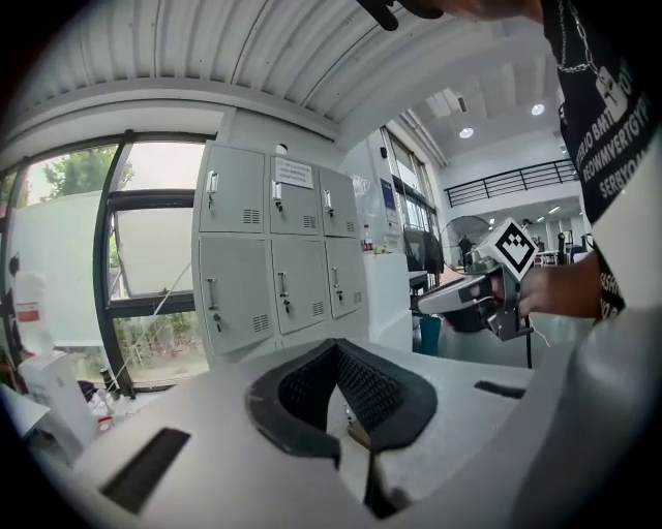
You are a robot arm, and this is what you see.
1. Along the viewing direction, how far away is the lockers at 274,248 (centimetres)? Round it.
It's about 67 cm away.
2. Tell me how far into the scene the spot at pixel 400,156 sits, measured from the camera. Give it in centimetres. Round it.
The spot at pixel 400,156 sits about 363 cm away.
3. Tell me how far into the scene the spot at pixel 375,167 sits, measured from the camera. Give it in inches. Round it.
It's about 81 in away.
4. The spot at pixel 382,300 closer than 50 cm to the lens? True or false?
false
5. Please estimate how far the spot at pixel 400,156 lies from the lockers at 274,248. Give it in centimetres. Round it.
It's about 467 cm.
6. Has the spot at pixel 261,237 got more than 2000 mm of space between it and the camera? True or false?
false
